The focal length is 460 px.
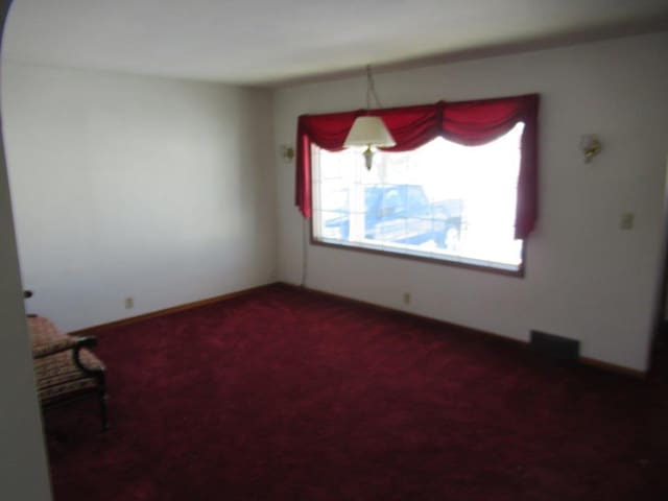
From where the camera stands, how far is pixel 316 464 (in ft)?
8.15

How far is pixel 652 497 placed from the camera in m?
2.22

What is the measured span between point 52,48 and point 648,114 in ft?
13.6

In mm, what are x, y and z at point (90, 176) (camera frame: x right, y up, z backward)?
(-2262, 683, -4309)

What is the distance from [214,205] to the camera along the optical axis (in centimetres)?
529

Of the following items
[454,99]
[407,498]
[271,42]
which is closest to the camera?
[407,498]

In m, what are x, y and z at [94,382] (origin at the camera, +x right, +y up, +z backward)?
(-1.41, -0.78, -2.73)

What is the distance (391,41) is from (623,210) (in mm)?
2030

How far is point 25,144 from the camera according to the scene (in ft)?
12.9

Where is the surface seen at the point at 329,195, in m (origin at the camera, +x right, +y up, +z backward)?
(-0.05, 0.64, -5.43)

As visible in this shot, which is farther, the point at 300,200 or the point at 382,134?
the point at 300,200

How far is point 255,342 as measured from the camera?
4.16 m

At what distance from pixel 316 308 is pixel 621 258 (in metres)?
2.92

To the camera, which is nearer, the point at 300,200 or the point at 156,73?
the point at 156,73

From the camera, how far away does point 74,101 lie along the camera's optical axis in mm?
4137

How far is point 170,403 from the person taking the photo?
3127 millimetres

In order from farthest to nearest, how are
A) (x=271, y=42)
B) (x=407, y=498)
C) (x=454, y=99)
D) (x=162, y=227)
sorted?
(x=162, y=227) > (x=454, y=99) > (x=271, y=42) > (x=407, y=498)

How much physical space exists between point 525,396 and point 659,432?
2.46 ft

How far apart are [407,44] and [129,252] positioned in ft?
10.7

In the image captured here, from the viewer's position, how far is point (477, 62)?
12.7ft

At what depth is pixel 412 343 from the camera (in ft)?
13.4

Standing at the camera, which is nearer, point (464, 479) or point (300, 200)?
point (464, 479)

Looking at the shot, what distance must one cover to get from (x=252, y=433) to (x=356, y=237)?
2.86m
